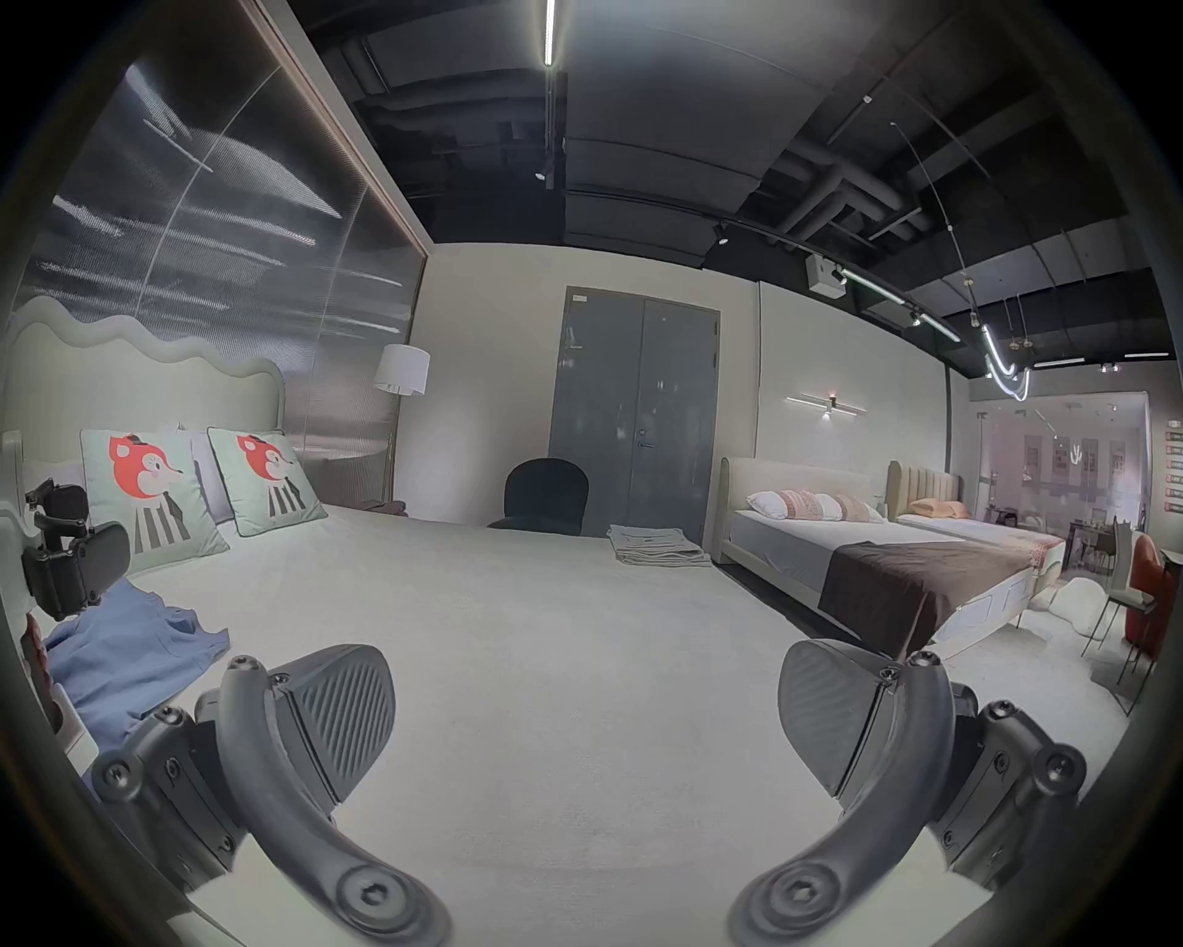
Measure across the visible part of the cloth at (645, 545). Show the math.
True span ≈ 29.9 cm
Edges: (612, 544), (701, 549)
Apparent span = √((701 - 612)² + (549 - 544)²) = 89 px
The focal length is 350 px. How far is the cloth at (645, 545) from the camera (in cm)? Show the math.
Depth = focal length · true span / apparent span = 350 · 29.9 / 89 = 117.6 cm
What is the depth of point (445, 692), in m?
0.37
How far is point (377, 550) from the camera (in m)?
0.85
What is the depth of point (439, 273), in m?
2.68
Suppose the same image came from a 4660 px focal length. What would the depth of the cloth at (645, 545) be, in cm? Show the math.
Depth = focal length · true span / apparent span = 4660 · 29.9 / 89 = 1565.6 cm
